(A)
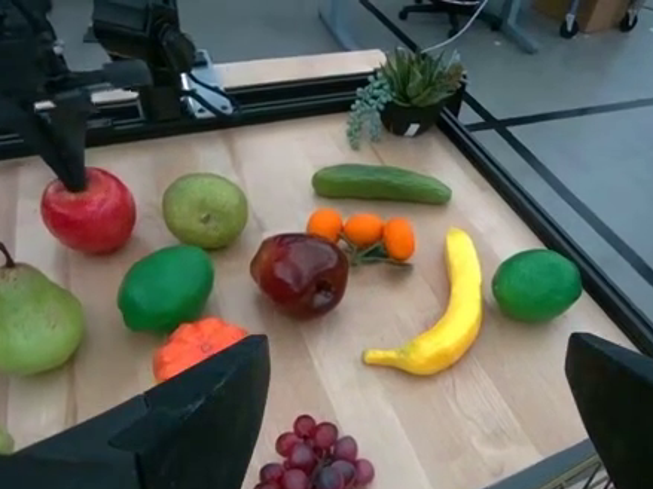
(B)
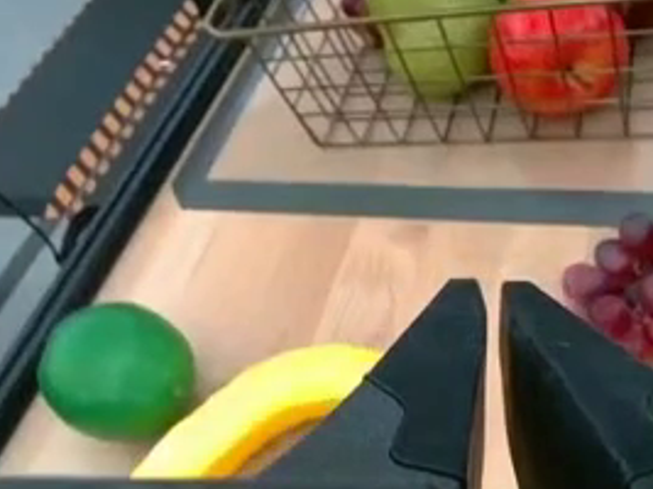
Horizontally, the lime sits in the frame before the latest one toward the right.
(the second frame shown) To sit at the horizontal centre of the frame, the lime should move right.
